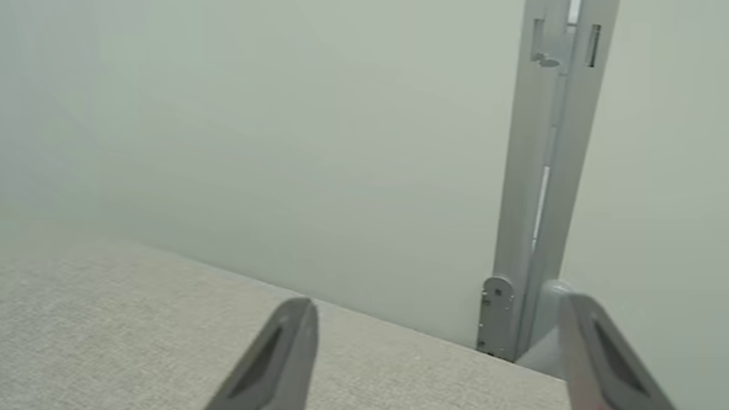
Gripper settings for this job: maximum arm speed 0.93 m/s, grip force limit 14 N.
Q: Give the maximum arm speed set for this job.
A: The maximum arm speed is 0.93 m/s.
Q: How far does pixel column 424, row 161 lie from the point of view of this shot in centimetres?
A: 58.0 cm
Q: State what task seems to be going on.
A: No clear task can be made out, as the gripper is open and holding nothing visible.
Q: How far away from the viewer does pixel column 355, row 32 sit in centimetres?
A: 55.2 cm
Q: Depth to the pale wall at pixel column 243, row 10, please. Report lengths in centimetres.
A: 59.5 cm
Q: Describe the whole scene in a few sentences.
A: Two grey gripper fingers reach in from the bottom of the view over a light, speckled surface. Behind it are plain pale panels, with a grey slotted metal upright standing between them on the right. No loose objects are plainly visible on the surface.
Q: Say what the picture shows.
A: The picture shows a gripper's two grey fingers over a bare, light speckled surface, with pale panels and a grey metal upright behind it.
